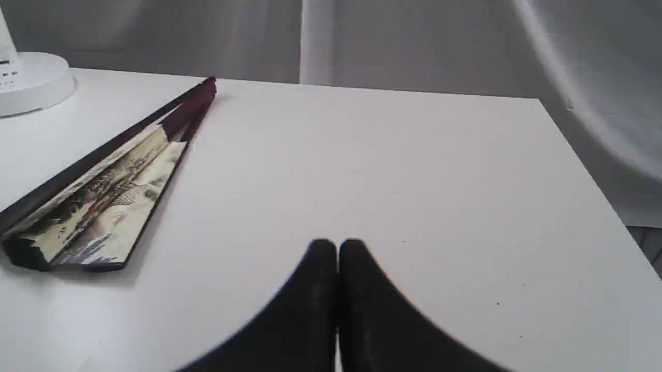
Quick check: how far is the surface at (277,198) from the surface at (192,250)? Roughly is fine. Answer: I'd say 95 mm.
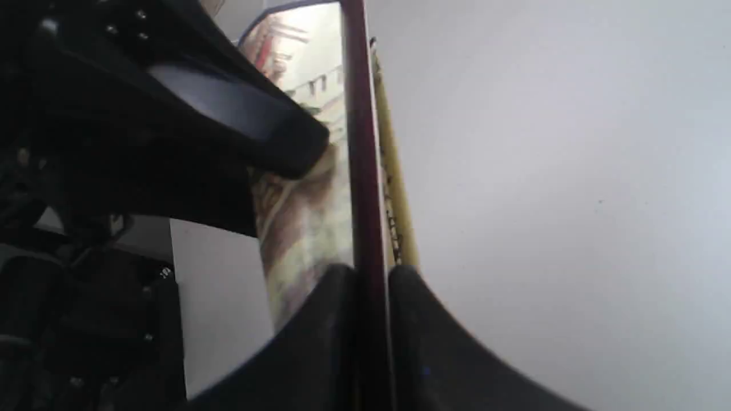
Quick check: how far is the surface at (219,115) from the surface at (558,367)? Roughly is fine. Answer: I'd say 212 mm.
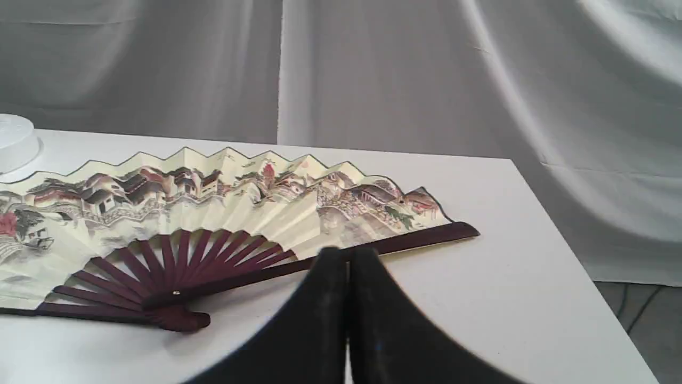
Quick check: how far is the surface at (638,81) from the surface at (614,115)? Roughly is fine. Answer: I'd say 110 mm.
